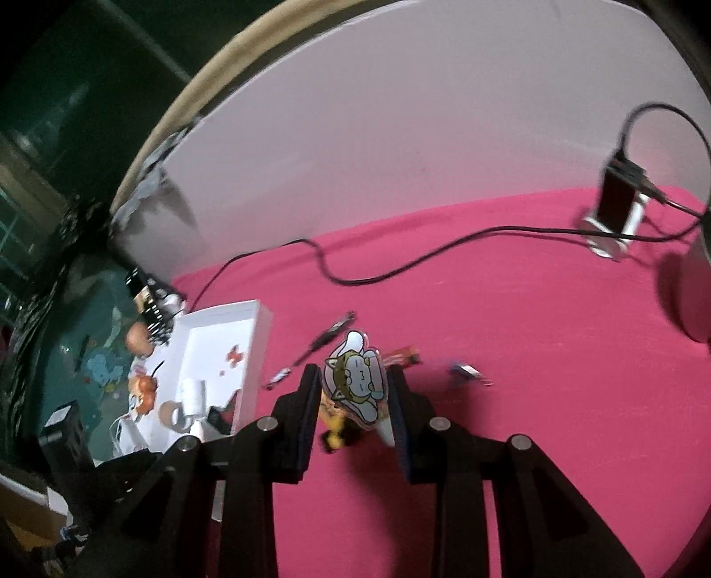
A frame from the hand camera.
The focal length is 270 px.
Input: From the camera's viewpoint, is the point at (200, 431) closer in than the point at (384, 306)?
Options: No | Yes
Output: No
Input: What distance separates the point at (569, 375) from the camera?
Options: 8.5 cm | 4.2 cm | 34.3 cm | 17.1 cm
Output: 17.1 cm
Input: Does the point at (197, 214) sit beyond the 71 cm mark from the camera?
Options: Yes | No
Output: No
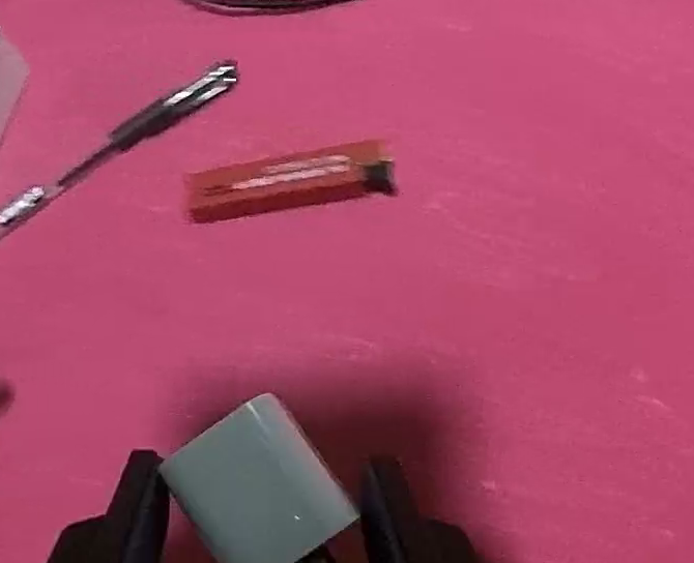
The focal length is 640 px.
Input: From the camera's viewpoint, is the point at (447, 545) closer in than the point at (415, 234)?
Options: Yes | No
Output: Yes
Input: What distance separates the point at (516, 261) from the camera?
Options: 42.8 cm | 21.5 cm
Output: 21.5 cm
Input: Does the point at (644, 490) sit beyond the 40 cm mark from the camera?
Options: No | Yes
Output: No
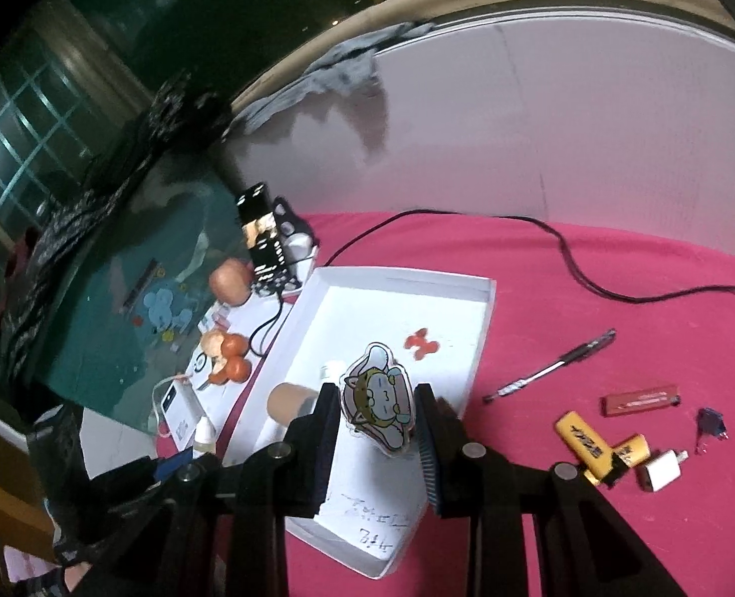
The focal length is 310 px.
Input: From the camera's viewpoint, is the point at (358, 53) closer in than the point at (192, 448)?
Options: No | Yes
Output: No
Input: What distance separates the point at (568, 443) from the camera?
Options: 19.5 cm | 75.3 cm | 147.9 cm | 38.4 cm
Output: 19.5 cm
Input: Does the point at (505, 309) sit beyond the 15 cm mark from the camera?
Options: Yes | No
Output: Yes
